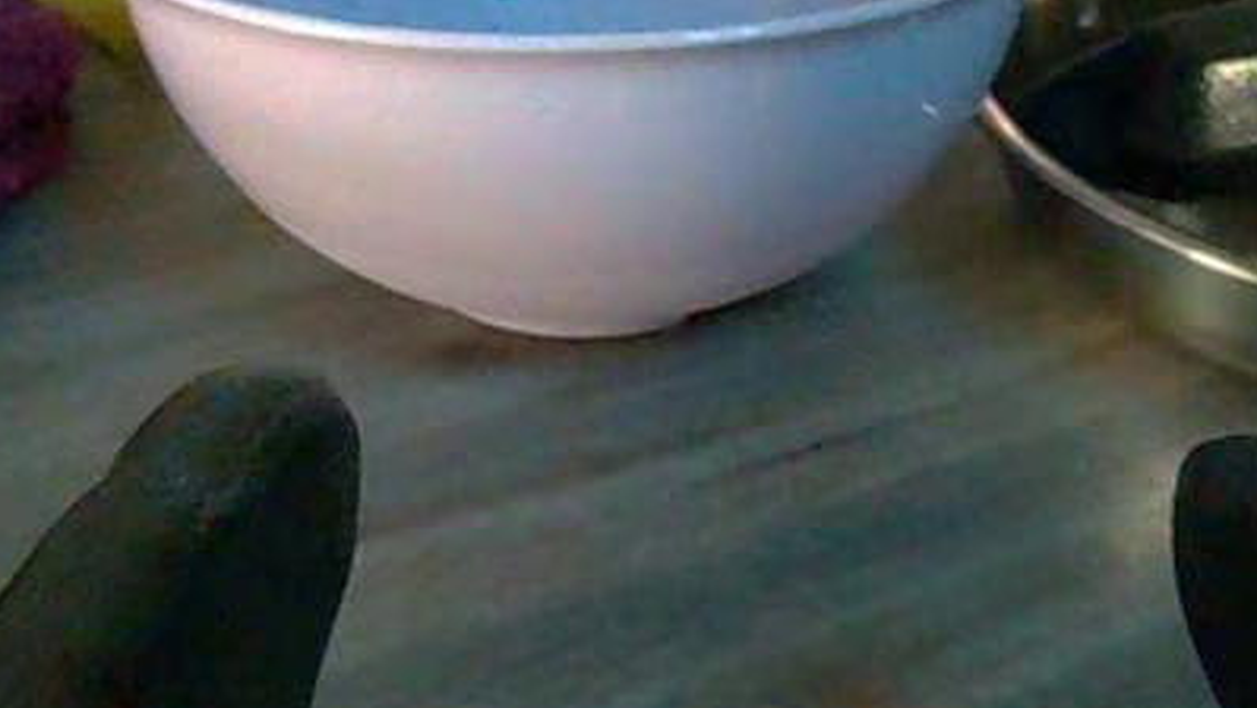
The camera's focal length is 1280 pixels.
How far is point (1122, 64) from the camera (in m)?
0.223
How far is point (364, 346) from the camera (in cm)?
19.5
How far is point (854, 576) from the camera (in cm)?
15.5
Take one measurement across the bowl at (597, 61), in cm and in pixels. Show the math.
Actual size ≈ 10.6 cm
Edge pixels: (150, 61), (999, 61)
Apparent size = 999 − 150 = 849 px
